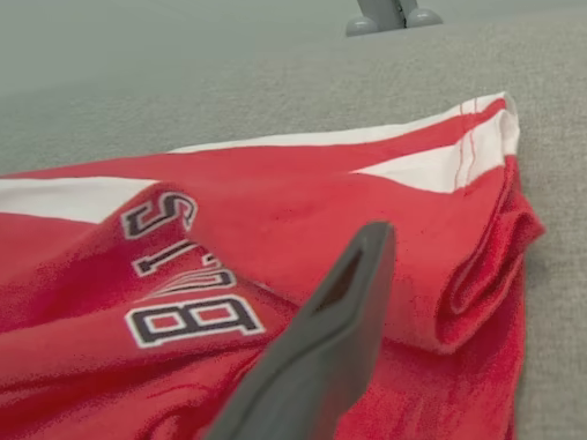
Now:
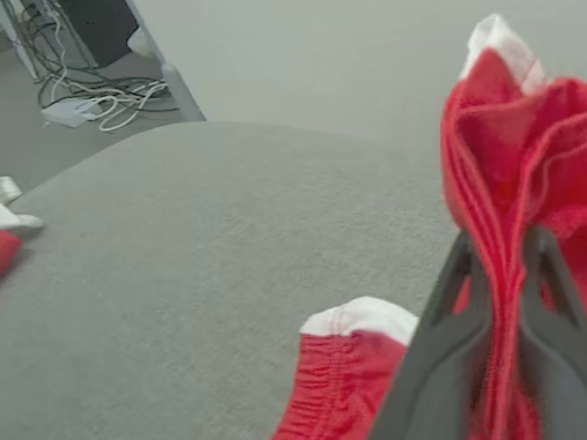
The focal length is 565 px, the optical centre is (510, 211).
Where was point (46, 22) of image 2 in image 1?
out of view
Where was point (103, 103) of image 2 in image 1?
out of view
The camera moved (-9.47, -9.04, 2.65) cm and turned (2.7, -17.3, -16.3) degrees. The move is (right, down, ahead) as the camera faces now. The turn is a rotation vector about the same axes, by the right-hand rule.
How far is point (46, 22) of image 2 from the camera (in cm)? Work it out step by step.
In image 1: out of view, so can't triangulate
Estimated depth ≈ 175.0 cm
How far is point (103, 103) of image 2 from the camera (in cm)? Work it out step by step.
In image 1: out of view, so can't triangulate
Estimated depth ≈ 156.8 cm
